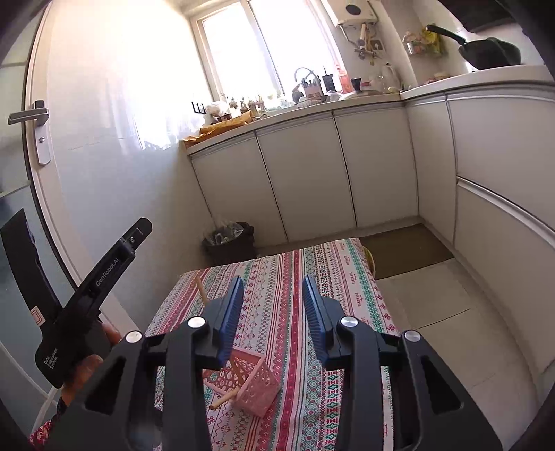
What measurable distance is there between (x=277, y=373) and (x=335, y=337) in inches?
12.70

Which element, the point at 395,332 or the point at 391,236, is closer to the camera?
the point at 395,332

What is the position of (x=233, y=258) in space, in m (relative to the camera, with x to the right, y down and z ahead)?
(-0.195, 0.143, 1.026)

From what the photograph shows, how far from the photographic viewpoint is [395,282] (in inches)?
31.29

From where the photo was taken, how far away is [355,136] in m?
0.936

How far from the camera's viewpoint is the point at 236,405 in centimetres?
26.2

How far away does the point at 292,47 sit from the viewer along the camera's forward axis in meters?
1.263

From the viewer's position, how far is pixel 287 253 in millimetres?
657

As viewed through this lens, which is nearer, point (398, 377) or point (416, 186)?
point (398, 377)

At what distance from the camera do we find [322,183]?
1064mm

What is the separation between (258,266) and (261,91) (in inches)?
57.89

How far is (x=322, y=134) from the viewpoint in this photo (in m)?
0.960

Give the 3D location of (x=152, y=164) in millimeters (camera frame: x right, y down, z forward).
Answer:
(-531, -286, 800)

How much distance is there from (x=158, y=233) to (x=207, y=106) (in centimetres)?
113.4

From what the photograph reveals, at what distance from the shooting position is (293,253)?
64.6 cm

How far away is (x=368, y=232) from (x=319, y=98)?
0.962 metres

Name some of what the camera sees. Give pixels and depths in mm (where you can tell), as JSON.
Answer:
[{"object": "cluttered counter", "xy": [278, 108], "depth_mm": 1450}, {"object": "pink lattice basket", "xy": [255, 380], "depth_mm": 227}, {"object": "dark waste bin", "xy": [229, 243], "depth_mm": 983}, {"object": "metal handle", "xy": [30, 116]}, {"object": "striped tablecloth", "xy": [278, 274], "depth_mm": 578}, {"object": "brown mat", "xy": [406, 250], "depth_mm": 944}]

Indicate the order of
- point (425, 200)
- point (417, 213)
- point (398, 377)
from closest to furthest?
point (398, 377) < point (425, 200) < point (417, 213)
